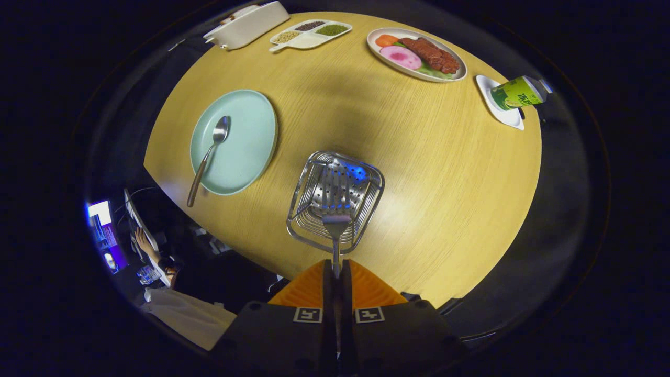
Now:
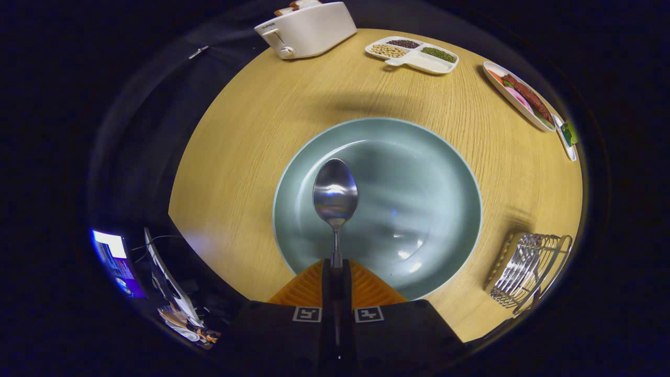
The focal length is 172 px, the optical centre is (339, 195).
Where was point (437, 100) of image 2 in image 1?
[291, 71]
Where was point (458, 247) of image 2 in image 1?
[265, 163]
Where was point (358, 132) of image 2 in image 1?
[229, 103]
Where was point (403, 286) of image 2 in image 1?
[240, 187]
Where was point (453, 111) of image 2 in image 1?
[298, 76]
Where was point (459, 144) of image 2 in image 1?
[288, 99]
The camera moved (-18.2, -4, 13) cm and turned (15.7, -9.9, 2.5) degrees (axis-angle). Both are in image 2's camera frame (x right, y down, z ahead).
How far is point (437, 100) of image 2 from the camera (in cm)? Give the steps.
Same point in image 1: (291, 71)
Lens distortion: too large to triangulate
Depth ≈ 16.5 cm
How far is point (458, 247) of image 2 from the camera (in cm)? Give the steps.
Same point in image 1: (265, 163)
Lens distortion: too large to triangulate
Depth ≈ 12.8 cm
